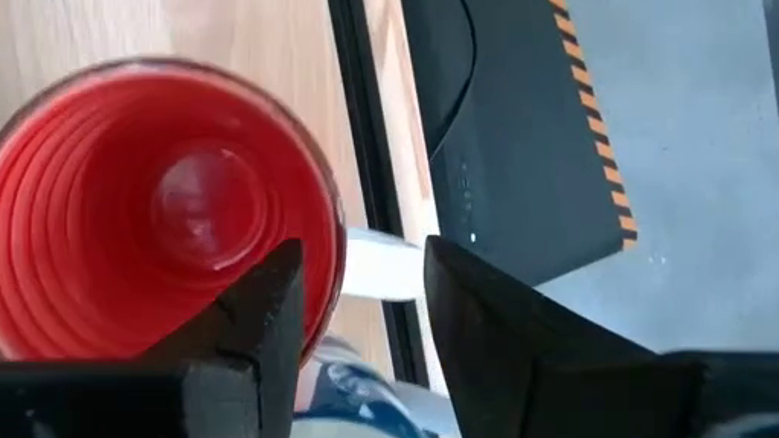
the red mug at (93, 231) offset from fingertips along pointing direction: 42 millimetres
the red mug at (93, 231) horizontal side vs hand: left
